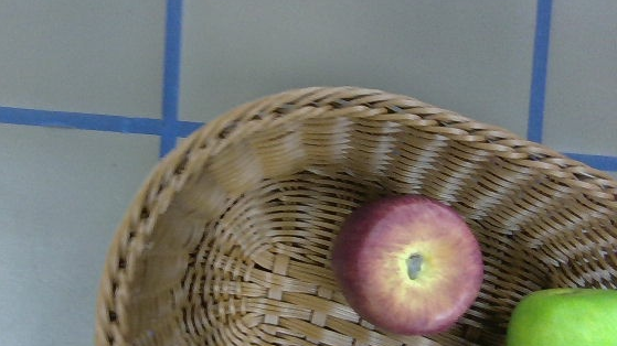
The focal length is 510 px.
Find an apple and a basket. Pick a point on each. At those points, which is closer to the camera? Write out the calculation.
Apple: pixel (407, 253), depth: about 25.2 cm
Basket: pixel (221, 295), depth: about 30.5 cm
Depths: 25.2 < 30.5
Closer to the camera: apple
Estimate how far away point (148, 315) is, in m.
0.27
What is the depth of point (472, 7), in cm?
32.5
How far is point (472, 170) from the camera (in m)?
0.28
